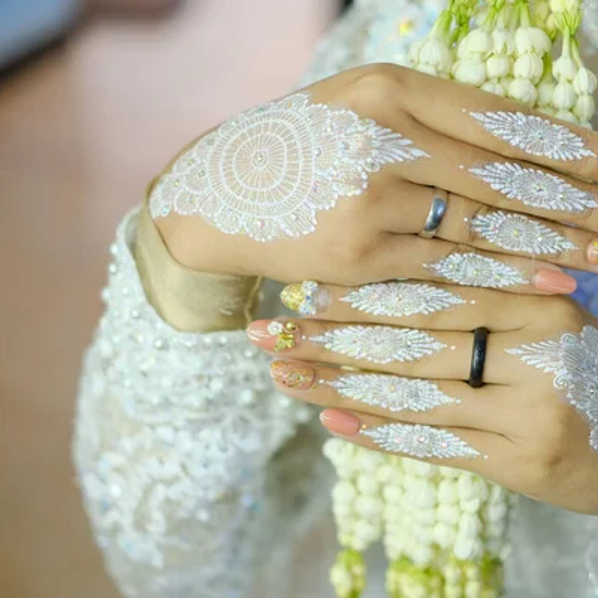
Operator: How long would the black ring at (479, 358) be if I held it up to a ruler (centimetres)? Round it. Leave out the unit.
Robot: 2
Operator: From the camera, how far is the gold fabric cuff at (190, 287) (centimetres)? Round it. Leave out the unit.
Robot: 53
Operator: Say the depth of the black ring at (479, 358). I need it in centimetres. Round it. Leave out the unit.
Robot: 51
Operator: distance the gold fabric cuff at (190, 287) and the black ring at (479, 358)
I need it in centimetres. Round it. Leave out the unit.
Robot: 10
